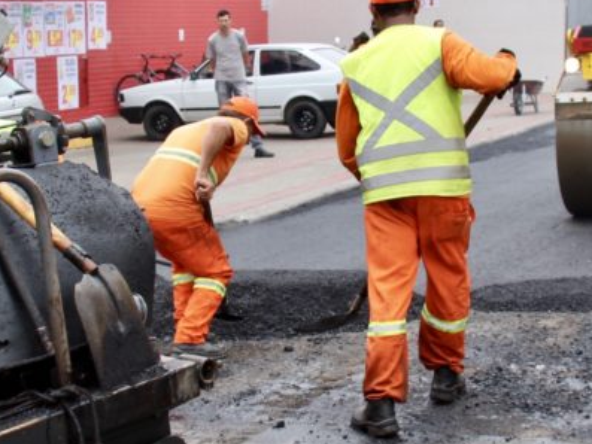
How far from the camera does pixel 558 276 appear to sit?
27.3 ft

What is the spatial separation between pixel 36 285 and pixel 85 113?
17.8 m

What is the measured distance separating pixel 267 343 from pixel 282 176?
7592 mm

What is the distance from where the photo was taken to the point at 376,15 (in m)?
5.65

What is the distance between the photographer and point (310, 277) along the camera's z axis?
849 cm

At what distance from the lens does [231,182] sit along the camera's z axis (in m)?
14.1

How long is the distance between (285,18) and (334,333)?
21.6 m

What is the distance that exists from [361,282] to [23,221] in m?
4.60

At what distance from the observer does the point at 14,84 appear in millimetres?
15397

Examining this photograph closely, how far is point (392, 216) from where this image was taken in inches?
215

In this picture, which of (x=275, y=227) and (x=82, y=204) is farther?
(x=275, y=227)

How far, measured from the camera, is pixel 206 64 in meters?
18.7

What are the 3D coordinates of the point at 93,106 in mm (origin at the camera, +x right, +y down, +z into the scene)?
(-2982, -1700, 21423)

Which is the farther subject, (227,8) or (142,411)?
(227,8)

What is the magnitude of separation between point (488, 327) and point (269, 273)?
2.06 meters

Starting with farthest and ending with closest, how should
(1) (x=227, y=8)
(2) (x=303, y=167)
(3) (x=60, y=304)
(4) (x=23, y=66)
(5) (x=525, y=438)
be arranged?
(1) (x=227, y=8) → (4) (x=23, y=66) → (2) (x=303, y=167) → (5) (x=525, y=438) → (3) (x=60, y=304)

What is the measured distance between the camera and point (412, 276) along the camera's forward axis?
17.8ft

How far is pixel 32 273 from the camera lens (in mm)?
3671

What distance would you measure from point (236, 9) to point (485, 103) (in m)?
20.3

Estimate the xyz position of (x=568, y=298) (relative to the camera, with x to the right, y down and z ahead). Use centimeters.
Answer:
(141, 40, 750)

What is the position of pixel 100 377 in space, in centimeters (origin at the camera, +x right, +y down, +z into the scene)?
(-50, 40, 369)

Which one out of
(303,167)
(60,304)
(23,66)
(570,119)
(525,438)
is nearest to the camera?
(60,304)

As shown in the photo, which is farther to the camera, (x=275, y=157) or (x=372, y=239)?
(x=275, y=157)
